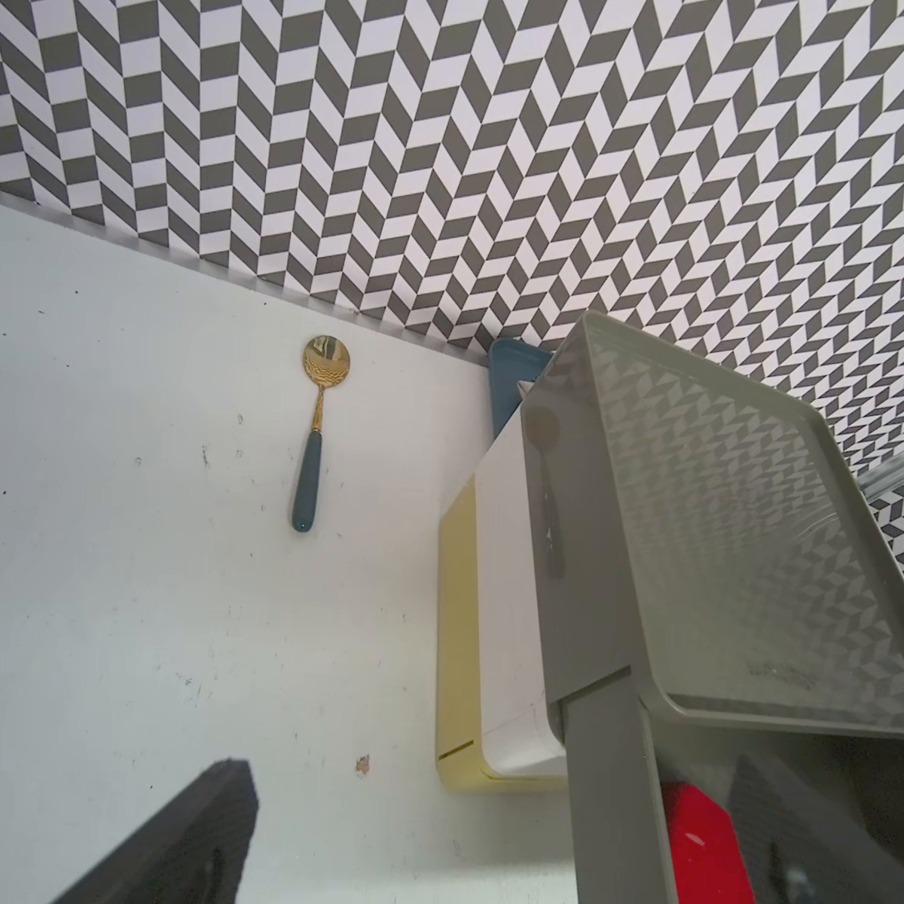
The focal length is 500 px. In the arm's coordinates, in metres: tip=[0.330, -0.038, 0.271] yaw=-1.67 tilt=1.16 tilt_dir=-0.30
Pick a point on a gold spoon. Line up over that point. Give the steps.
Gold spoon: at (327, 355)
Going straight down, the gripper lands at: (276, 851)
Gap right in the picture ≈ -0.035 m, ignoring height (the point only appears right of the landing spot because of the viewpoint)
Gap up in the picture ≈ 0.346 m
Picture right, in the arm's axes = (cos(yaw), sin(yaw)) = (cos(-1.67), sin(-1.67)) = (-0.099, -0.995)
Picture up, in the arm's axes = (-sin(yaw), cos(yaw)) = (0.995, -0.099)
Move = gap right × picture right + gap up × picture up = -0.035 × (-0.099, -0.995) + 0.346 × (0.995, -0.099) = (0.348, 0.001) m
New position = tip + move = (0.330, -0.038) + (0.348, 0.001) = (0.678, -0.037) m
Distance to move = √(0.348² + 0.001²) = 0.348 m
Lined up to begin with (within 0.02 m)? 0.348 ≥ 0.02, so no
